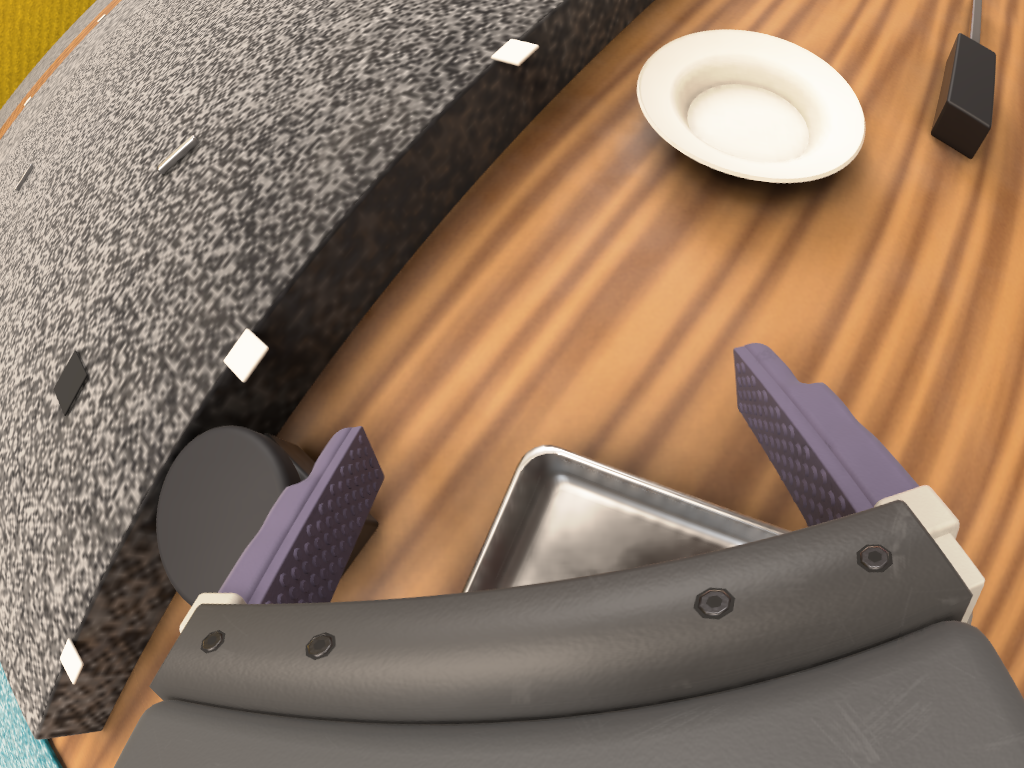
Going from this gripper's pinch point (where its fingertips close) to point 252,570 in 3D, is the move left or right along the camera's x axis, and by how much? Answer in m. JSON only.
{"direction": "left", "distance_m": 0.067}

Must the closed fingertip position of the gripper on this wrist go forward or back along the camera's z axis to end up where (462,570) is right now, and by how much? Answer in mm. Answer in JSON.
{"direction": "forward", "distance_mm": 35}

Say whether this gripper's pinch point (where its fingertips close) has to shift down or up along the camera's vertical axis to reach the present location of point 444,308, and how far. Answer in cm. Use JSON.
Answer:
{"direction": "up", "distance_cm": 4.2}

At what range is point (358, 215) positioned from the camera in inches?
7.69

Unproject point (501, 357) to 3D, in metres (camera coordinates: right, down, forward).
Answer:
(-0.004, -0.011, 0.211)

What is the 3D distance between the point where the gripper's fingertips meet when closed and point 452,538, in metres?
0.071

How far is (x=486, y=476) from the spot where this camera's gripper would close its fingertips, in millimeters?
55

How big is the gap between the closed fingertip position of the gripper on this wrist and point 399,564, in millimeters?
90

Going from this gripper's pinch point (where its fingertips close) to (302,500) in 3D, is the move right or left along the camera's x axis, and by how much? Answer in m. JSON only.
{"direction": "left", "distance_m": 0.063}

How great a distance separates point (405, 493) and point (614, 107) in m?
0.212

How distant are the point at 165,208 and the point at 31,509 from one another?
17.7cm

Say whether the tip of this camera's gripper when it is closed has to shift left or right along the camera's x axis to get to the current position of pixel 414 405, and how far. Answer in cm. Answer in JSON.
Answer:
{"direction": "left", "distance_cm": 5.0}

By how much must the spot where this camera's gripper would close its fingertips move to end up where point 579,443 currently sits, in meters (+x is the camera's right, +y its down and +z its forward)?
(0.014, 0.012, 0.041)

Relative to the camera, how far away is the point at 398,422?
8.36 inches

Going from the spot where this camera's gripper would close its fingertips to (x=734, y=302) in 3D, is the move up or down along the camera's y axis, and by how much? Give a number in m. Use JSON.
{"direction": "up", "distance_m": 0.042}

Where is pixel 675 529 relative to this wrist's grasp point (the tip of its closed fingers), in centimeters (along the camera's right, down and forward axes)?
(4.6, 4.1, 2.0)

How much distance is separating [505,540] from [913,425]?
162 mm

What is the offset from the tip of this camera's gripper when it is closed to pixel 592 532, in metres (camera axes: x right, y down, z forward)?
(0.018, 0.042, 0.027)

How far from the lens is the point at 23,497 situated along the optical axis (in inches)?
7.65

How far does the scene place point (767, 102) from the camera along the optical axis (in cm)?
21.9
